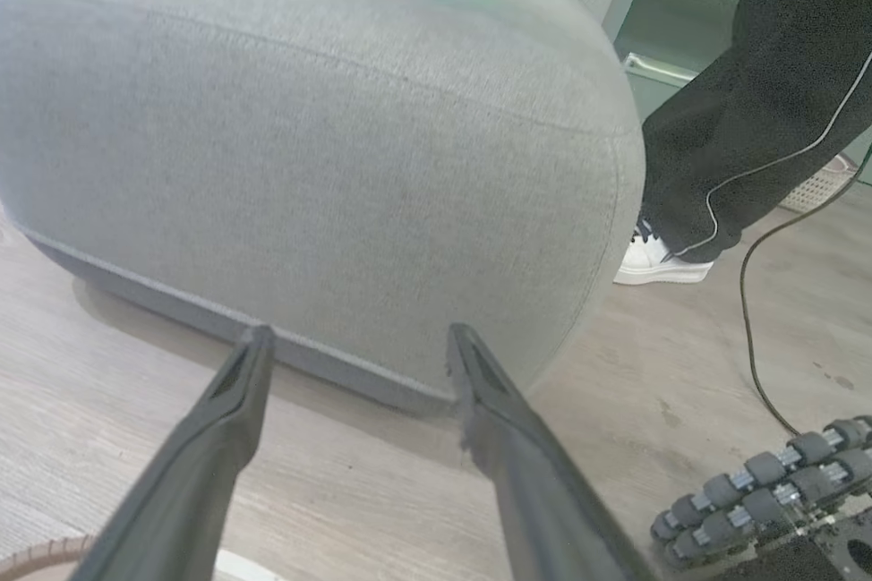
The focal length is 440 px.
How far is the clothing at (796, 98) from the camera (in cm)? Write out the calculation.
Actual size ≈ 21.0 cm
Opposite edges: (733, 27), (841, 148)
Size in pixels = √((841 − 733)² + (148 − 27)²) = 162 px
Distance from the camera = focal length × actual size ÷ size in pixels = 440 × 21.0 ÷ 162 = 57.0 cm
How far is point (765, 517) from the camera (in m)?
0.286
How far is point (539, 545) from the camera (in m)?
0.061
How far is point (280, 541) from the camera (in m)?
0.364
